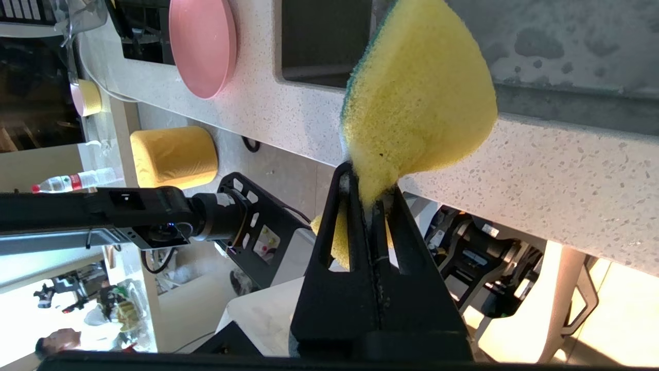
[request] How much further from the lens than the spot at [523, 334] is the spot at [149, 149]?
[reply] 113.1 cm.
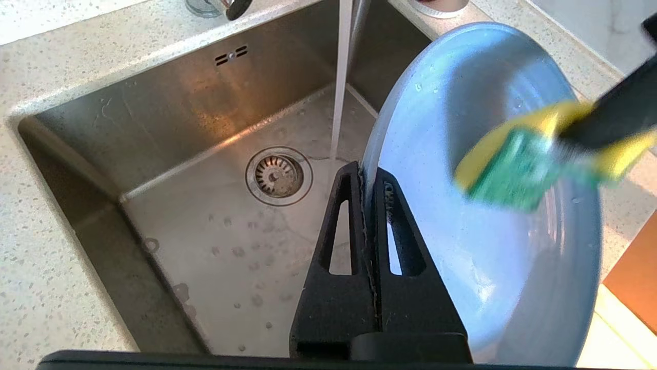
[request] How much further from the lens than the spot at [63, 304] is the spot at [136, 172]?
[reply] 25.9 cm.
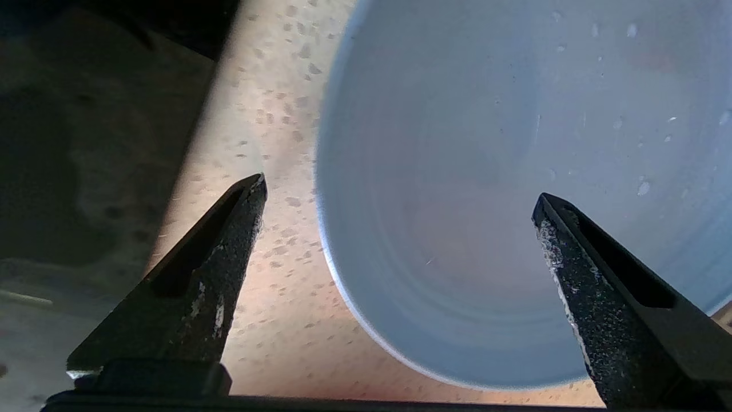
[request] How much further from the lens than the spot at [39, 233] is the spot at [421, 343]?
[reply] 3.0 cm.
